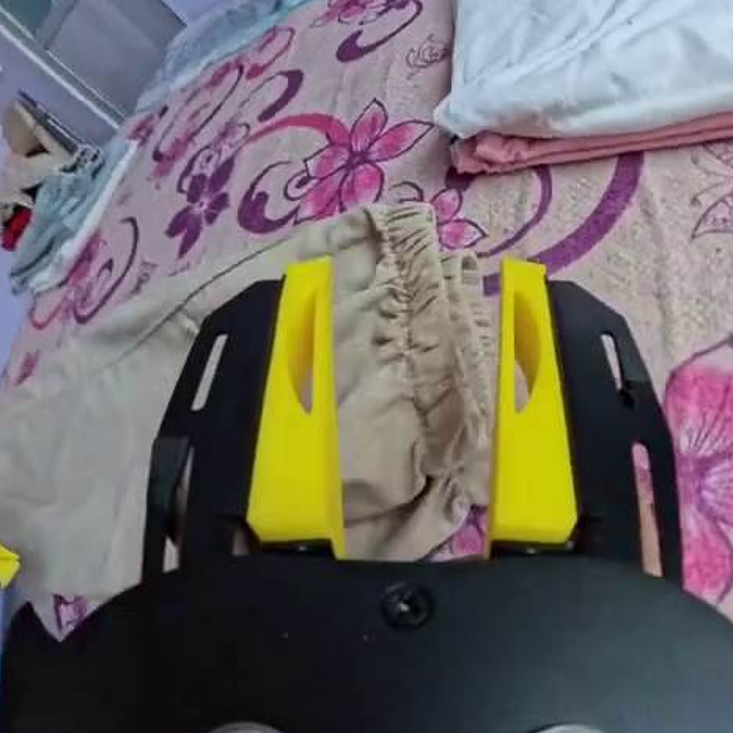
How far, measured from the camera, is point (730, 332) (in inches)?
6.11

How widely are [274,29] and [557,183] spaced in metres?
0.66

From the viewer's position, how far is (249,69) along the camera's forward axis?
23.03 inches

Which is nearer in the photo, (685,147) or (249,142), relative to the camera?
(685,147)

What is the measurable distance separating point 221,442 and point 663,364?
0.597 ft

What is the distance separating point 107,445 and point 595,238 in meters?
0.45

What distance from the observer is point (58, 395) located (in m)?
0.52

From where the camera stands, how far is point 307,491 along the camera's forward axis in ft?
0.24

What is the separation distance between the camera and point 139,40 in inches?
48.51

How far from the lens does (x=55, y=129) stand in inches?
65.70

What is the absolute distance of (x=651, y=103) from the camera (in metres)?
0.18

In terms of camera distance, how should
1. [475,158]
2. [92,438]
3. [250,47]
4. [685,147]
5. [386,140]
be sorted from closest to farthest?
1. [685,147]
2. [475,158]
3. [386,140]
4. [92,438]
5. [250,47]

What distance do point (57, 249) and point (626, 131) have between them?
91.0 centimetres

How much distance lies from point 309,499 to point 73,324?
2.431 feet

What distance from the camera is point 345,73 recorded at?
411 mm

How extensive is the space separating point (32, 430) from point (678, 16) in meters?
0.81

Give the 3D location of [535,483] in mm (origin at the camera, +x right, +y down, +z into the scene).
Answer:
(27, 20, 68)

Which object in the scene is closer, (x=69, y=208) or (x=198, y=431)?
(x=198, y=431)

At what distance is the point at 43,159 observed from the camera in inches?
66.70

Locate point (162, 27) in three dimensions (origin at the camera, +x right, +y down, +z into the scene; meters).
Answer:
(-0.767, -1.128, 1.172)

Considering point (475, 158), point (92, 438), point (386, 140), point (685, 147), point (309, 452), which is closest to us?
point (309, 452)

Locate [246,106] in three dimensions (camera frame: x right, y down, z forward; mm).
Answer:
(-174, -343, 523)

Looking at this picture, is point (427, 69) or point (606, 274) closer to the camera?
point (606, 274)
